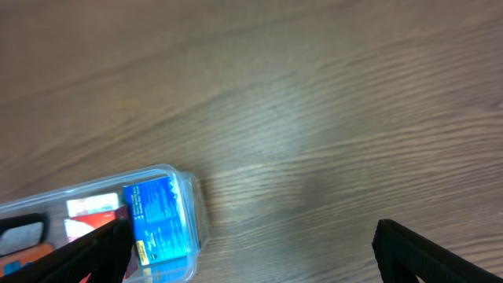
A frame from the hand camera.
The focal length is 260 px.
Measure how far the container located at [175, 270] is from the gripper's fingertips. around 29.0 centimetres
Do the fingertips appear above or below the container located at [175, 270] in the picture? above
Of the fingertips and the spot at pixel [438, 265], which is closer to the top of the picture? the fingertips
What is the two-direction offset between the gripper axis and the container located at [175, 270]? 9.7 centimetres to the left, then 22.2 centimetres down
